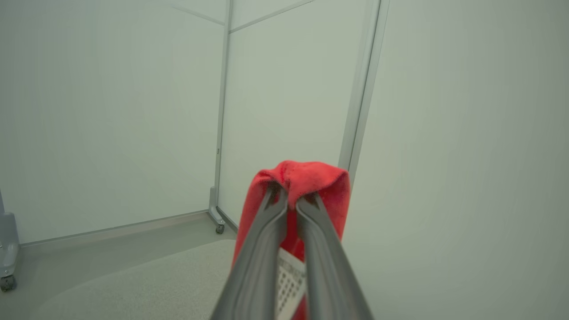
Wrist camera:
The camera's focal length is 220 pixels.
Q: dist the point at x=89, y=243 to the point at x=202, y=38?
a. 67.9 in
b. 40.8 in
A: b.
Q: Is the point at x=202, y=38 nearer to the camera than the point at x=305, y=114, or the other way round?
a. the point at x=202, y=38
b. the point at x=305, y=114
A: b.
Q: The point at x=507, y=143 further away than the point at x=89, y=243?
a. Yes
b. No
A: b.
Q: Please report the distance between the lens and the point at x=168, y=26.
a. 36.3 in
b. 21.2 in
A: a.
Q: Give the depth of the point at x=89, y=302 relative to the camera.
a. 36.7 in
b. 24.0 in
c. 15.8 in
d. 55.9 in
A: c.
